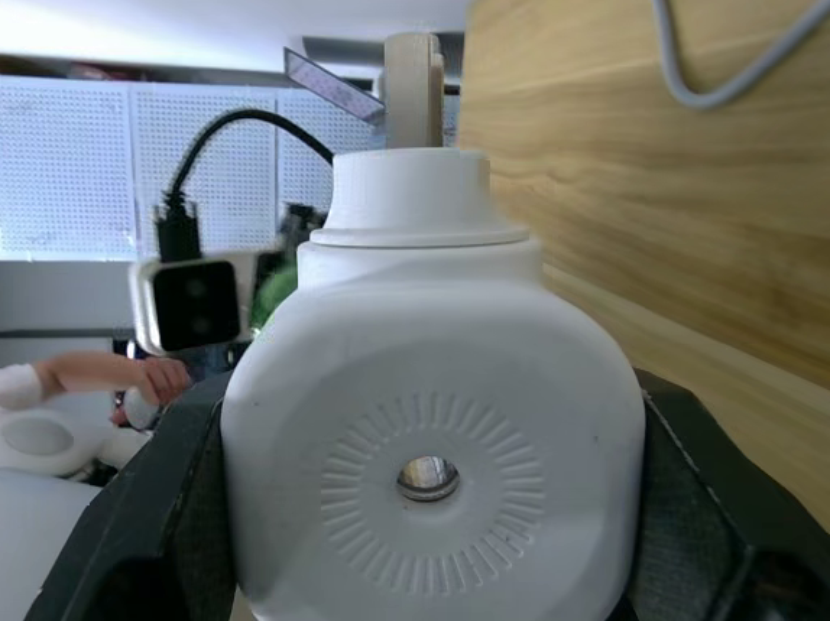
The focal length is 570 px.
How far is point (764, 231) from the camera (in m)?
0.26
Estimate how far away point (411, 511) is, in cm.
7.9
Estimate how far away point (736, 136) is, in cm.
26.9
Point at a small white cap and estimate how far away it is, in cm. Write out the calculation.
Pixel: (398, 198)
Edge pixels: (416, 148), (420, 246)
Size in pixels = sqrt((420 - 416)^2 + (246 - 148)^2) = 98 px
Actual size: about 1.3 cm
Depth = focal length * actual size / size in pixels = 570 * 1.3 / 98 = 7.6 cm
